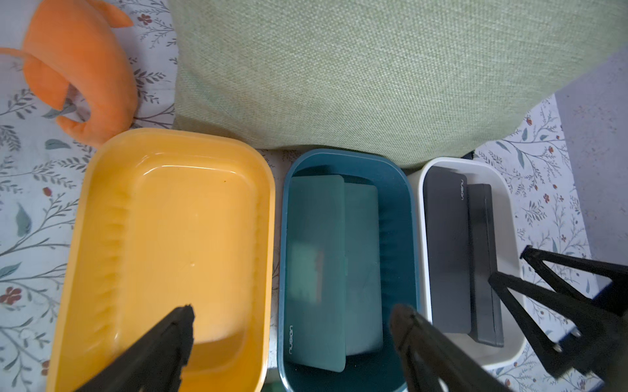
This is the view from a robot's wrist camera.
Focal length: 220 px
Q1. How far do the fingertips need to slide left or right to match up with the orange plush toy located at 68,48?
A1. Left 8.2 inches

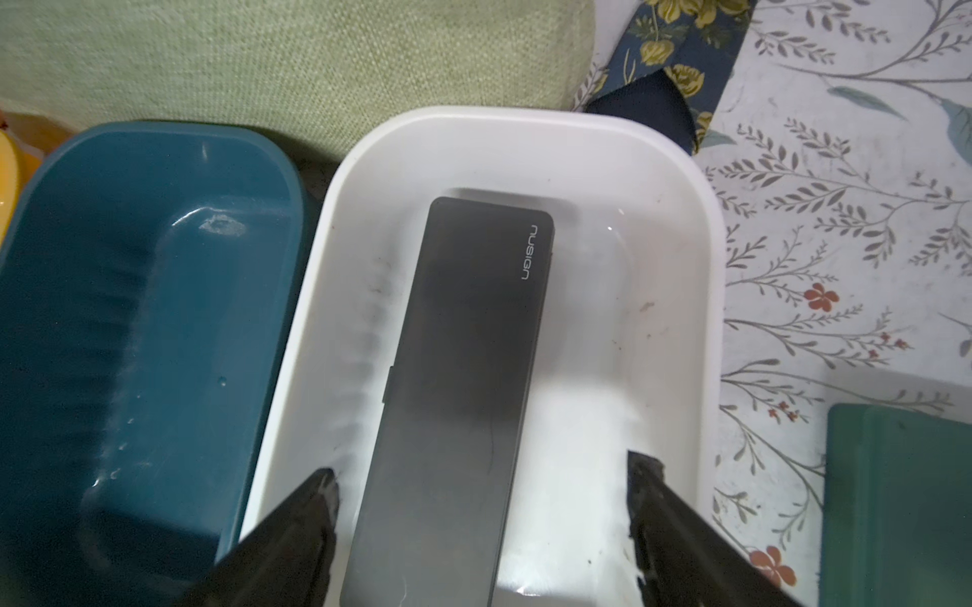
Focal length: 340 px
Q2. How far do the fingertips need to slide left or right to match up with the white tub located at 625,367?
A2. Right 3.0 inches

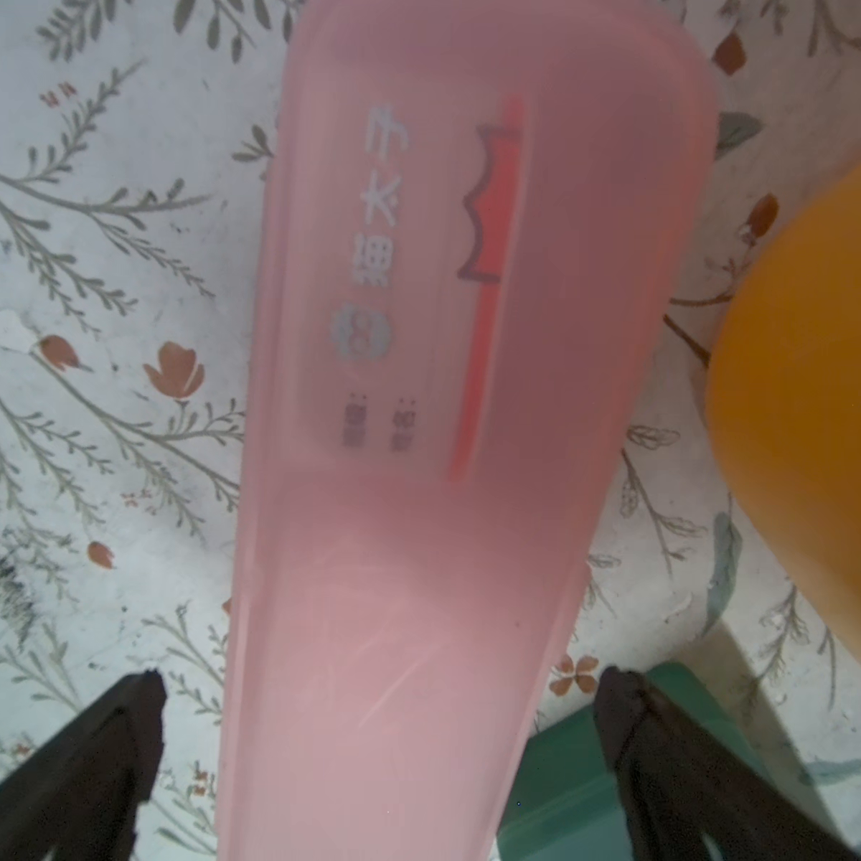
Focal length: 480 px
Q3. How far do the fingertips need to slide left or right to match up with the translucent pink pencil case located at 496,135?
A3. Right 0.7 inches

